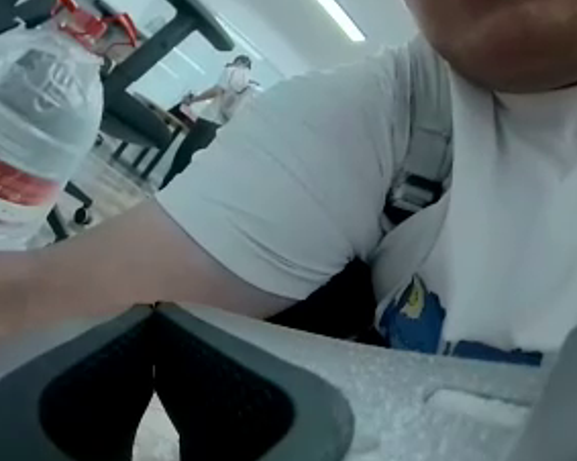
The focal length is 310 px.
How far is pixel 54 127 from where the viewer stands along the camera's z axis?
334mm

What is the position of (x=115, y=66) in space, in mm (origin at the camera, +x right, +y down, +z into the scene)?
(-367, -363, 538)

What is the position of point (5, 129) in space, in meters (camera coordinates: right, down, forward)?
(-0.376, -0.121, 0.278)

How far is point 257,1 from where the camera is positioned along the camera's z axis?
11.866 ft

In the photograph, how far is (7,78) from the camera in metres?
0.249

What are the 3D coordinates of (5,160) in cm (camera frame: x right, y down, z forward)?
(-39.0, -8.0, 29.9)

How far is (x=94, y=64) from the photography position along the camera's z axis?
14.36 inches

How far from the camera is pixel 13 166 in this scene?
31.3 centimetres

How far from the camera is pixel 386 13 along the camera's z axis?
12.991ft

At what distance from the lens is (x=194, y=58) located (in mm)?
3663

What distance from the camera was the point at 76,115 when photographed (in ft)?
1.172

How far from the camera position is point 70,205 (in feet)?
3.200
